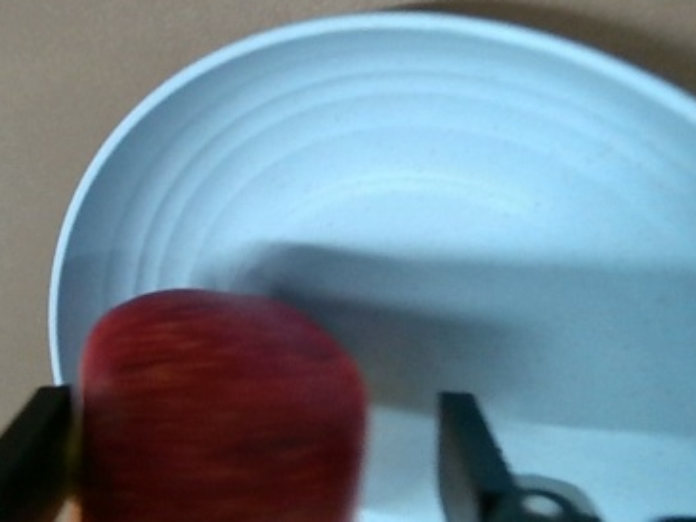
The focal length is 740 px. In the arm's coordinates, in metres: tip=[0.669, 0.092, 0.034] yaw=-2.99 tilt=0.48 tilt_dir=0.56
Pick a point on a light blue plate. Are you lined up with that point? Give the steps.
Light blue plate: at (519, 222)
Where the gripper would land: (255, 445)
Error right in the image ≈ 0.049 m
Error up in the image ≈ 0.049 m
Image right, in the arm's axes = (cos(yaw), sin(yaw)) = (cos(-2.99), sin(-2.99)) = (-0.989, -0.151)
Image up, in the arm's axes = (-sin(yaw), cos(yaw)) = (0.151, -0.989)
Move = error right · image right + error up · image up = 0.049 · (-0.989, -0.151) + 0.049 · (0.151, -0.989) = (-0.041, -0.056) m
Target = tip + move = (0.669, 0.092) + (-0.041, -0.056) = (0.628, 0.036) m
Distance to move = √((-0.041)² + (-0.056)²) = 0.069 m
Lined up (within 0.02 m)? 0.069 ≥ 0.02, so no
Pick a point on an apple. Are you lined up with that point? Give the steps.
Apple: at (222, 406)
Where the gripper would land: (255, 445)
Error right in the image ≈ 0.004 m
Error up in the image ≈ 0.023 m
Image right, in the arm's axes = (cos(yaw), sin(yaw)) = (cos(-2.99), sin(-2.99)) = (-0.989, -0.151)
Image up, in the arm's axes = (-sin(yaw), cos(yaw)) = (0.151, -0.989)
Move = error right · image right + error up · image up = 0.004 · (-0.989, -0.151) + 0.023 · (0.151, -0.989) = (0.000, -0.023) m
Target = tip + move = (0.669, 0.092) + (0.000, -0.023) = (0.669, 0.069) m
Distance to move = √(0.000² + (-0.023)²) = 0.023 m
Lined up (within 0.02 m)? 0.023 ≥ 0.02, so no
